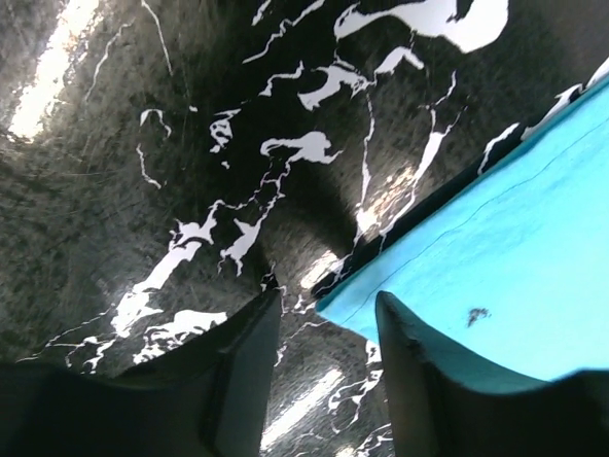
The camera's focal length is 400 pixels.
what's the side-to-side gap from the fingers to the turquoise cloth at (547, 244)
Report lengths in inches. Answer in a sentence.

Relative to the jaws, the side-to-side position of the turquoise cloth at (547, 244) is 3.7 in to the right.

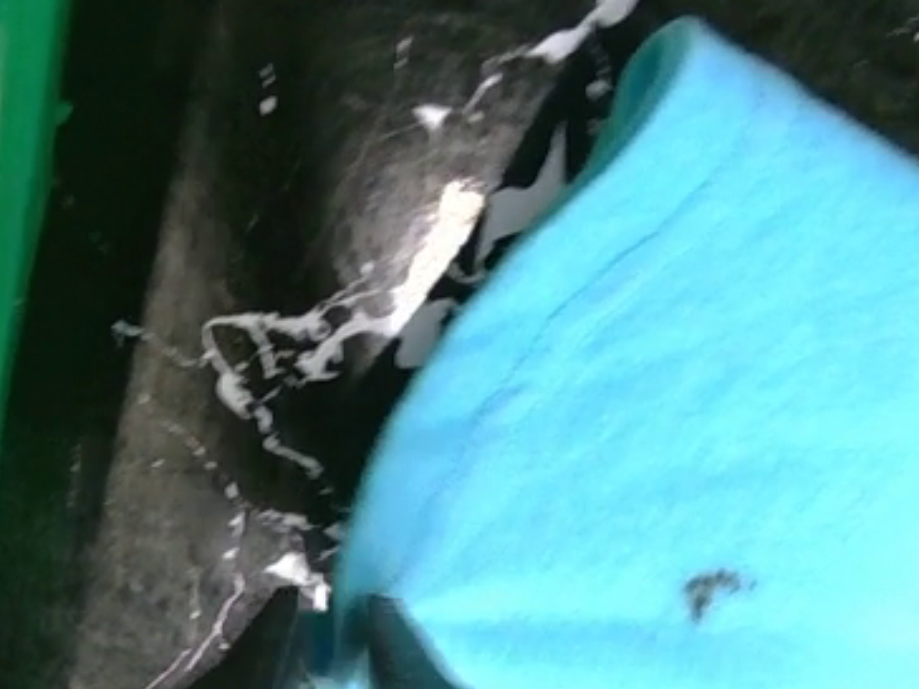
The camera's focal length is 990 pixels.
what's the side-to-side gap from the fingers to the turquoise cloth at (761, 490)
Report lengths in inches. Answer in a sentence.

Relative to the jaws, the side-to-side position of the turquoise cloth at (761, 490) is 2.7 in to the right.

